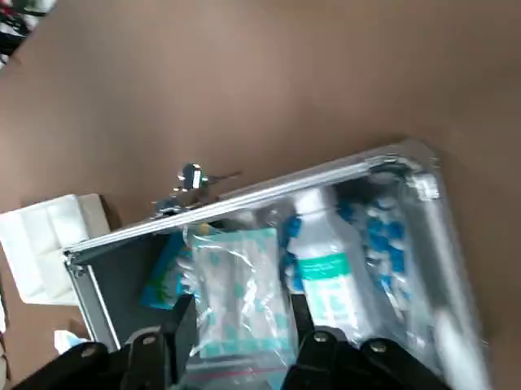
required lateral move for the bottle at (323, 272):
right
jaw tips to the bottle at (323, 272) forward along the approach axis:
4.2 cm
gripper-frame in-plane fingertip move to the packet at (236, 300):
1.0 cm left and 2.9 cm down
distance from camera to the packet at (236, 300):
22.8 cm
